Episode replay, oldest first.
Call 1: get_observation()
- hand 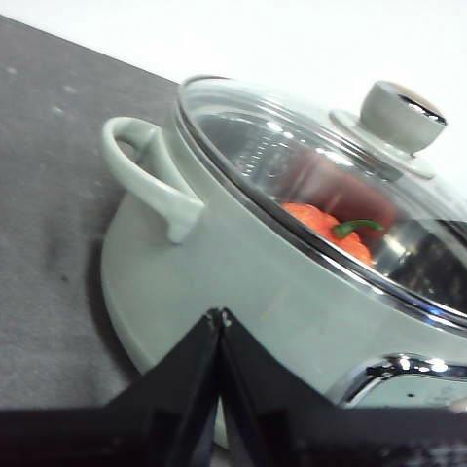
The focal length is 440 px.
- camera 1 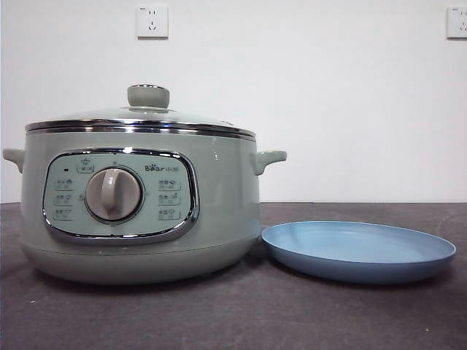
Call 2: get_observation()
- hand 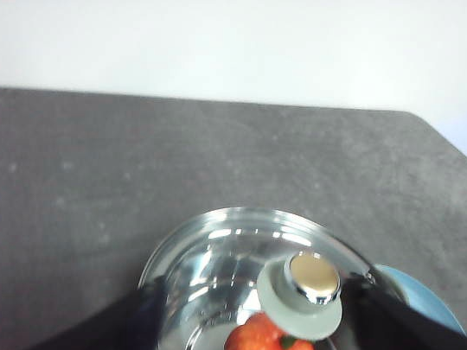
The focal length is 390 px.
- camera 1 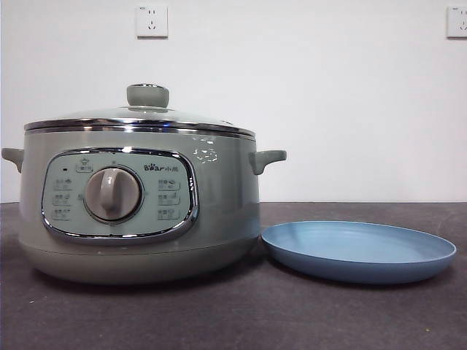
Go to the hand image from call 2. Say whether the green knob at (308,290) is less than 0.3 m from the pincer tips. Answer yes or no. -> Yes
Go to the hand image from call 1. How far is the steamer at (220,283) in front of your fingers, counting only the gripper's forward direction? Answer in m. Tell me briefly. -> The steamer at (220,283): 0.062 m.
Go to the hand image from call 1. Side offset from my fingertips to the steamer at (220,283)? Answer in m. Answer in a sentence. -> I'd say 0.001 m to the right.
